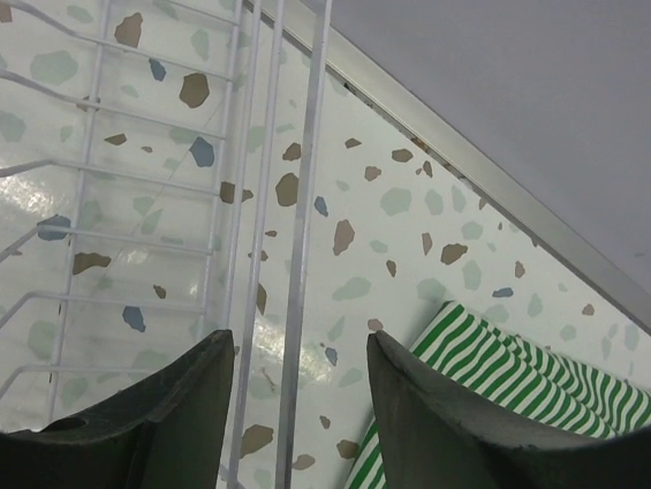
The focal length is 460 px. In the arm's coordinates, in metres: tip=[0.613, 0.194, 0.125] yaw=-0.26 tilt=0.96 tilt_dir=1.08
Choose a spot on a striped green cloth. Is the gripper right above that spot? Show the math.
Striped green cloth: at (538, 383)
Where the gripper would land: (242, 325)
Gap right in the image ~ 0.184 m
Gap up in the image ~ -0.037 m
Image right, in the arm's axes = (cos(yaw), sin(yaw)) = (cos(-0.26), sin(-0.26)) = (0.966, -0.257)
Image up, in the arm's axes = (-sin(yaw), cos(yaw)) = (0.257, 0.966)
Move = gap right * image right + gap up * image up = 0.184 * (0.966, -0.257) + (-0.037) * (0.257, 0.966) = (0.168, -0.083) m
New position = tip + move = (0.613, 0.194) + (0.168, -0.083) = (0.781, 0.111) m
Distance to move = sqrt(0.168**2 + (-0.083)**2) = 0.187 m
Lined up (within 0.02 m)? 0.187 >= 0.02, so no
